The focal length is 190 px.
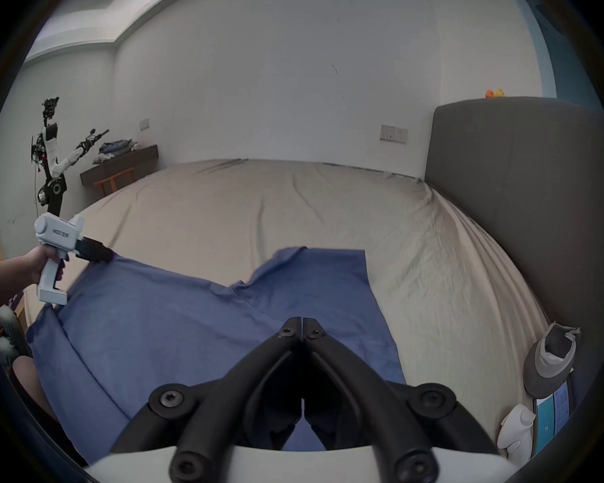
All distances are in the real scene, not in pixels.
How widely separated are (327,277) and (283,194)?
42.2 cm

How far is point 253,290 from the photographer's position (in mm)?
284

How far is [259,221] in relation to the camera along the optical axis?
473 mm

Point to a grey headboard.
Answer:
(517,197)

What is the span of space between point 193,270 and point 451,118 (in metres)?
1.178

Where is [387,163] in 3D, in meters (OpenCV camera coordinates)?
(0.544, -0.494, 1.065)

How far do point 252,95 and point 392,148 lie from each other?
973mm

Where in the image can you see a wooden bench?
(121,170)

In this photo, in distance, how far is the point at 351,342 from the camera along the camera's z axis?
0.699 feet

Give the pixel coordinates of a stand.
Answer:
[52,156]

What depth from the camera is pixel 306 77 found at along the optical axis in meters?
0.873

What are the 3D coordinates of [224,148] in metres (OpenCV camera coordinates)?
(-0.581, -0.693, 1.231)

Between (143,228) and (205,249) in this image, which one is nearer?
(205,249)

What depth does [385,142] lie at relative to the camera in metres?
0.997

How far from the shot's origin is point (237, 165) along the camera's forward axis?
1091 mm

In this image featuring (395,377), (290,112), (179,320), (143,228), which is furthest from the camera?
(290,112)

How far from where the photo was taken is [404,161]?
102.4 cm

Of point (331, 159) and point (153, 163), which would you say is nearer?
point (331, 159)

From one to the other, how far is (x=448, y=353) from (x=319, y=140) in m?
1.210

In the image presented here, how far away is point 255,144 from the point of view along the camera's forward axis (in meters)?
1.180
